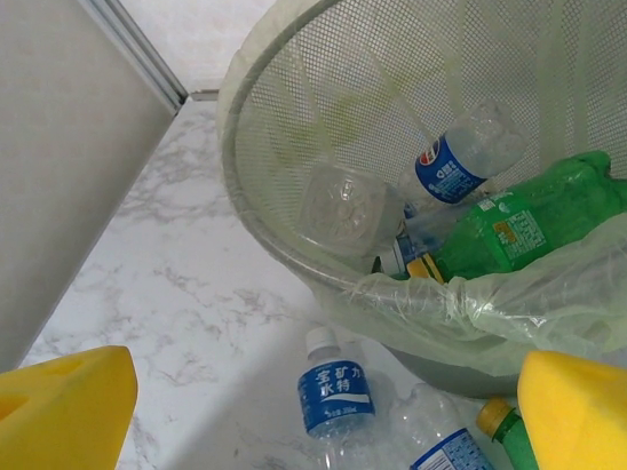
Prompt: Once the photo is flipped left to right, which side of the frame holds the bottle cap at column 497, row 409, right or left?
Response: Left.

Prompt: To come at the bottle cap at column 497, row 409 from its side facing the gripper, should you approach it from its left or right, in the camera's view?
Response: Left.

